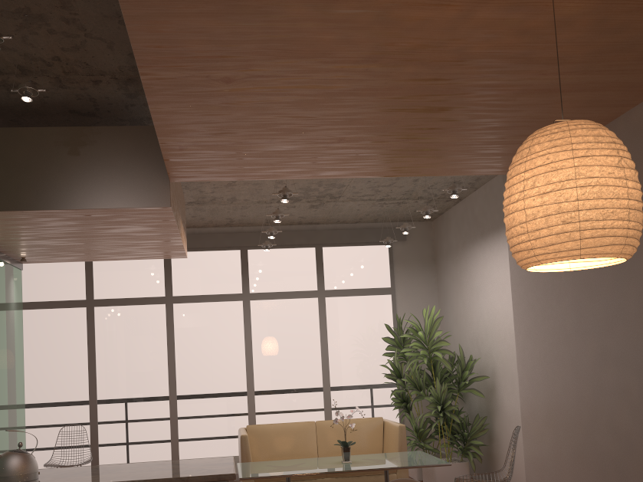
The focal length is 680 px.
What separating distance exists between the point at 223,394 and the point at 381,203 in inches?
126

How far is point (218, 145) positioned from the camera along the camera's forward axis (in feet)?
13.2

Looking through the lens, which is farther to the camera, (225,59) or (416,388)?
(416,388)

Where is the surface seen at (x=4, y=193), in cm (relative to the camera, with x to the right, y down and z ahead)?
(-212, -32, 451)

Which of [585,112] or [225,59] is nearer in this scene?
[225,59]

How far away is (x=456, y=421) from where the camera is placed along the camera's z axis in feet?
24.2

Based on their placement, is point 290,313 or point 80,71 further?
point 290,313

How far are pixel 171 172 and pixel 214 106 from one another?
1.15 meters

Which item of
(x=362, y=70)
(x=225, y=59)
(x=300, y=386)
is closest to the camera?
(x=225, y=59)

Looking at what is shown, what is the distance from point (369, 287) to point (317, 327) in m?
0.91

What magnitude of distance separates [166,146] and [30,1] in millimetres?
988

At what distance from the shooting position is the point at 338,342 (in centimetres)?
907

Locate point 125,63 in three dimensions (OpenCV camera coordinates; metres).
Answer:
(-1.21, -1.08, 4.27)

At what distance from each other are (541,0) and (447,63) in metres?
0.56

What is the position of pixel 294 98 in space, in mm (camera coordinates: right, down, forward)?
(-133, -692, 3407)

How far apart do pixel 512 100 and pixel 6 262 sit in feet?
15.1

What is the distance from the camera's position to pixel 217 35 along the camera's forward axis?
2.74 m

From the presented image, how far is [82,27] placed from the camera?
12.5ft

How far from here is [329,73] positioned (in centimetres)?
316

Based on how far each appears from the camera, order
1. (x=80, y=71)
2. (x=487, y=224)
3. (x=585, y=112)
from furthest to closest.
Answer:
(x=487, y=224) > (x=80, y=71) > (x=585, y=112)

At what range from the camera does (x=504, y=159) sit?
15.4ft

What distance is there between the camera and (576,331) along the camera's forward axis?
4403 millimetres

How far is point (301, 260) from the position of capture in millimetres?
9211
